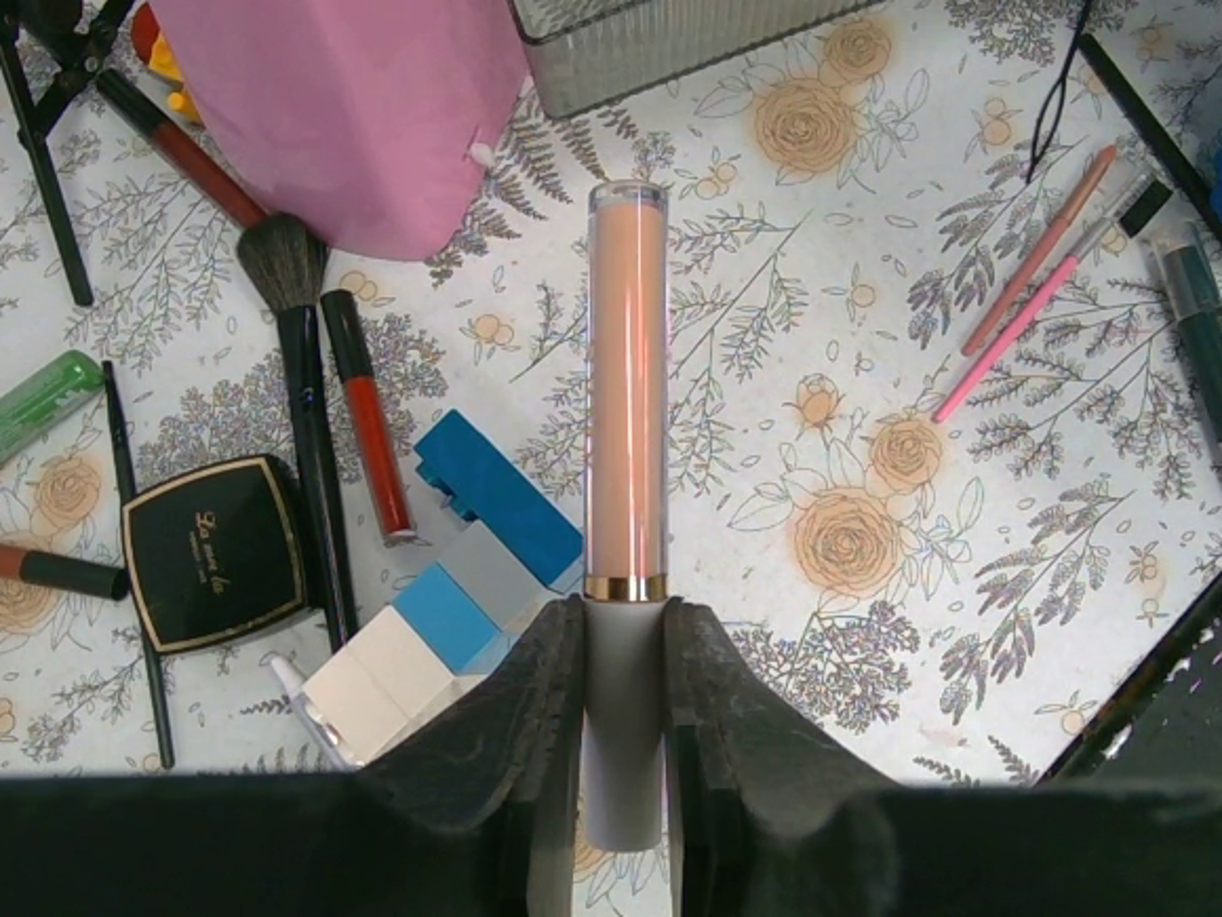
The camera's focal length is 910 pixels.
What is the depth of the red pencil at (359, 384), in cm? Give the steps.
Real size ≈ 10.1 cm
Edge pixels: (335, 294), (400, 538)
Apparent size = √((400 - 335)² + (538 - 294)²) = 253 px
Depth = focal length · real size / apparent size = 910 · 10.1 / 253 = 36.3 cm
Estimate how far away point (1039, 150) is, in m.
0.363
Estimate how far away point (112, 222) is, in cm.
38.0
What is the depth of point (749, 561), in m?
0.342
